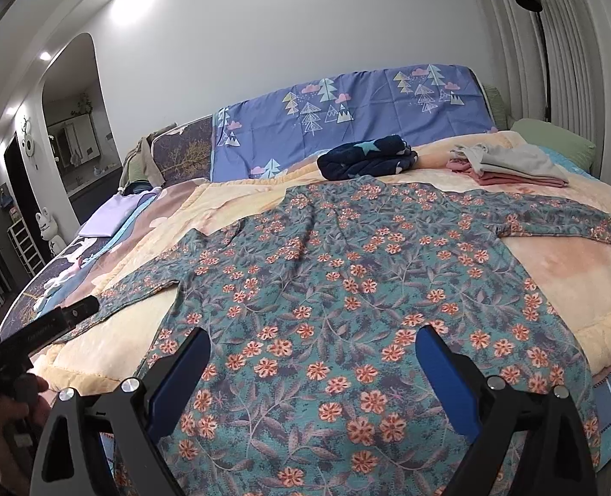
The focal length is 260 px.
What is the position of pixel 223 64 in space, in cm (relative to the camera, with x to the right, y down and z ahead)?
(-51.7, -113.6, 128.1)

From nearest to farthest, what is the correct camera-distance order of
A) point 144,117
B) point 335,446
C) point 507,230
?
point 335,446, point 507,230, point 144,117

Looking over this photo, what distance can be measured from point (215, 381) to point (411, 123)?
4.292 ft

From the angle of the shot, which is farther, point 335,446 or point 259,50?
point 259,50

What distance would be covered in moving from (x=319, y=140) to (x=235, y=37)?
924mm

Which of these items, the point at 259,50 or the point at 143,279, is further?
the point at 259,50

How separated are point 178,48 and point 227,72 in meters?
0.466

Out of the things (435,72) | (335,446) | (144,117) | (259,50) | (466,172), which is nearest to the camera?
(335,446)

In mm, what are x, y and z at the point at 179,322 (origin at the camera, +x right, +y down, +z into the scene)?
(-152, 87, 281)

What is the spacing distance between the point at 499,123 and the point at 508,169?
1118 mm

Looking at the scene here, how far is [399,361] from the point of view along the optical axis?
0.185 metres

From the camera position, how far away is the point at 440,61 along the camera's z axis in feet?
3.623

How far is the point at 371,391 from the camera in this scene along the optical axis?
16.7 cm

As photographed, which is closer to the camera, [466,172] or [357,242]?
[357,242]

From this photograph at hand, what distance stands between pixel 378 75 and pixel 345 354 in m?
1.390

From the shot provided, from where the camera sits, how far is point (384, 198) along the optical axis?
0.448m

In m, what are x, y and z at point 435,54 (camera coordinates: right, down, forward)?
(0.748, -1.155, 1.090)

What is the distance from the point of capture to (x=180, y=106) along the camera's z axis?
1432 millimetres

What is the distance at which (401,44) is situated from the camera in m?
1.100

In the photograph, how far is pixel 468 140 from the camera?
0.704 m

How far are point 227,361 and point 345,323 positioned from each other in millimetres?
117

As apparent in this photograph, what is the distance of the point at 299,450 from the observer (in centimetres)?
13.9

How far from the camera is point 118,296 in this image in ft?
1.302
